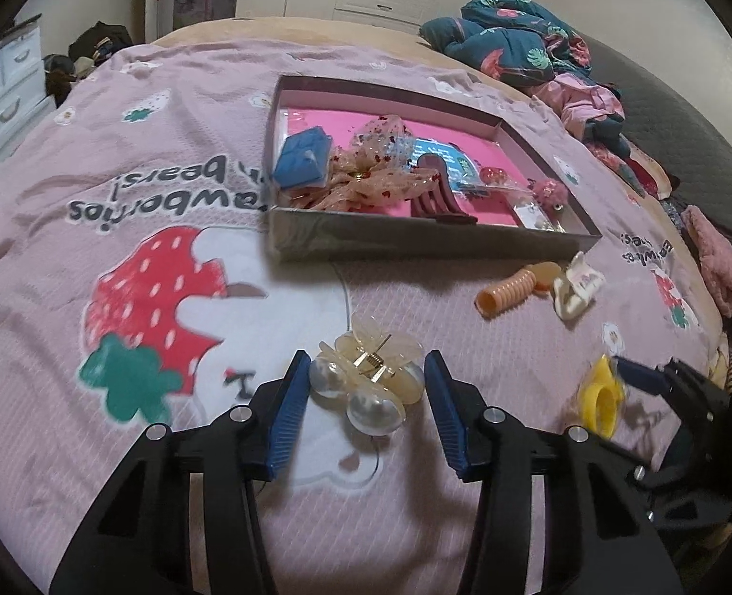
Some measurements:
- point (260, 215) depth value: 6.9in
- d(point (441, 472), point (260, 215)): 7.0in
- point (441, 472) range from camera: 4.6in
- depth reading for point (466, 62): 33.7in
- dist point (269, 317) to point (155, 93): 13.6in
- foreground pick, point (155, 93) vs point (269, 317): point (269, 317)
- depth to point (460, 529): 3.9in
